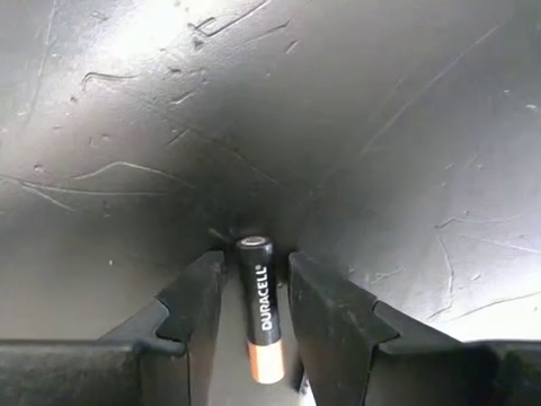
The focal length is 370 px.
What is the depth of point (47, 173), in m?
0.103
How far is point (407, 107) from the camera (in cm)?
9.7
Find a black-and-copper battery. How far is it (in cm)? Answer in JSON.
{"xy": [255, 248], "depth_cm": 10.4}
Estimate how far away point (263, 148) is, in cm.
10.1
